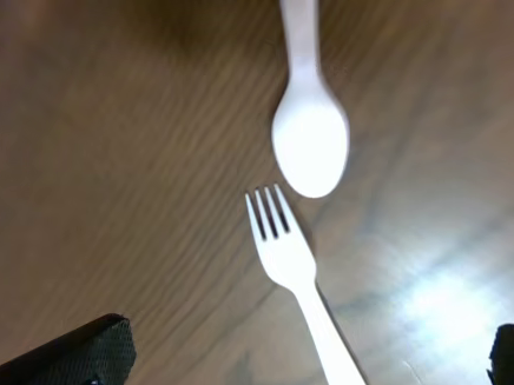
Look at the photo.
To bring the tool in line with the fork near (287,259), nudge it left.
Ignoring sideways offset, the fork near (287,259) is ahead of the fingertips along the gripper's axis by 91mm.
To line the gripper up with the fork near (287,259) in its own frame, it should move 11mm to the left and 30mm down.
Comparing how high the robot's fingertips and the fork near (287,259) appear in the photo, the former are lower.
